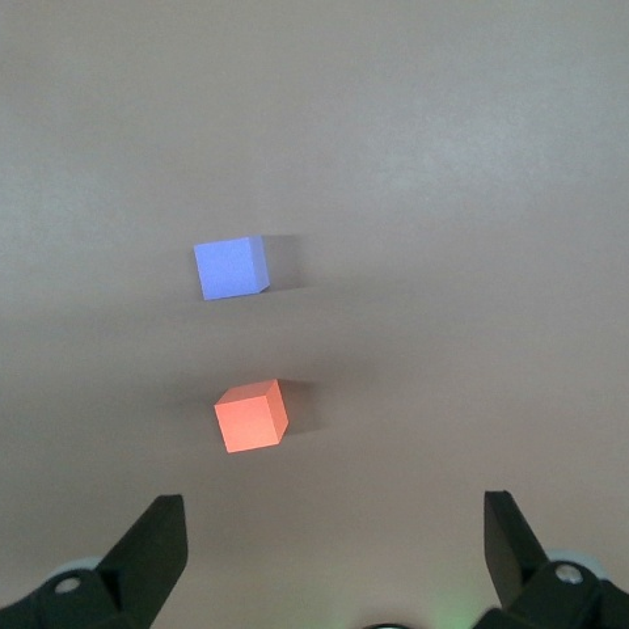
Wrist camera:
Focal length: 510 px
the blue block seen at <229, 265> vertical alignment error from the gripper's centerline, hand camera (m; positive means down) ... -0.070
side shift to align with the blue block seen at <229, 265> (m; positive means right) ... -0.132
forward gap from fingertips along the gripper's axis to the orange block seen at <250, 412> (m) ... 0.403
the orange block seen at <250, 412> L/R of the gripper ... left
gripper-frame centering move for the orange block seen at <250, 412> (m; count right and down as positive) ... (-0.119, 0.095)
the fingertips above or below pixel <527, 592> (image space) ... above
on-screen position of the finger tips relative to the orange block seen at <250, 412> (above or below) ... below
